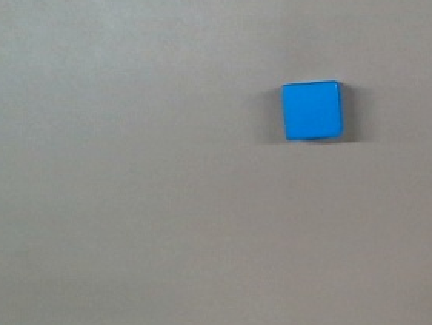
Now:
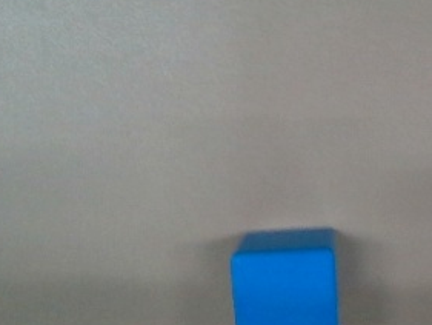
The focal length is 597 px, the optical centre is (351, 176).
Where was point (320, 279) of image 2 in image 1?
[330, 97]
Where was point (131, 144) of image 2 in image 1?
[223, 34]
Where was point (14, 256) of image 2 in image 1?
[157, 102]
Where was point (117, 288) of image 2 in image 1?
[216, 120]
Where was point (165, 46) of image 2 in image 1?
out of view
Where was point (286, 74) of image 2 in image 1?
out of view
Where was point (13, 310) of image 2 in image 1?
[157, 135]
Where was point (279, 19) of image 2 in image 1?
out of view
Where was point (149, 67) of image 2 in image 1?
out of view
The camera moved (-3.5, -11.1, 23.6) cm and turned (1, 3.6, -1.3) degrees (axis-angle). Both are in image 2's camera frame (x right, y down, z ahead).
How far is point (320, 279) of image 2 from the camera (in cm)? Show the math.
Match in image 1: (330, 97)
Lens distortion: small
Without the rotation = (330, 97) rotated by (-1, -3.6, 1.3) degrees = (294, 106)
Shift in y = 106 - 279 = -173 px
Pixels from centre = 106 - 176 = -70 px
Depth = (focal length * move down - pixels from centre * move ahead) / shift = (597 * (-11.1) - (-70) * 23.6) / (-173) = (-6626.7 - (-1652)) / (-173) = -4974.7 / (-173) = 28.8 cm
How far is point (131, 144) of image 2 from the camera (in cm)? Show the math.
Match in image 1: (223, 34)
Lens distortion: small
Without the rotation = (223, 34) rotated by (-1, -3.6, 1.3) degrees = (187, 40)
Shift in y = 40 - 144 = -104 px
Pixels from centre = 40 - 176 = -136 px
Depth = (focal length * move down - pixels from centre * move ahead) / shift = (597 * (-11.1) - (-136) * 23.6) / (-104) = (-6626.7 - (-3209.6)) / (-104) = -3417.1 / (-104) = 32.9 cm
